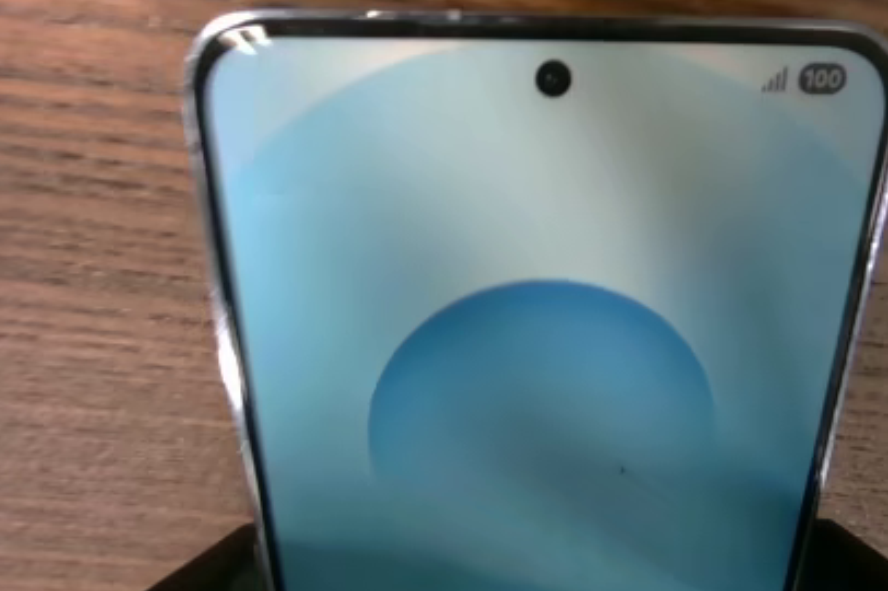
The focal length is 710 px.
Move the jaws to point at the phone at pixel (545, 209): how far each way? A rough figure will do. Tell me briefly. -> Slide 2 mm right and 51 mm up.
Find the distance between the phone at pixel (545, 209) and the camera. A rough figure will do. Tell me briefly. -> Depth: 69 mm.
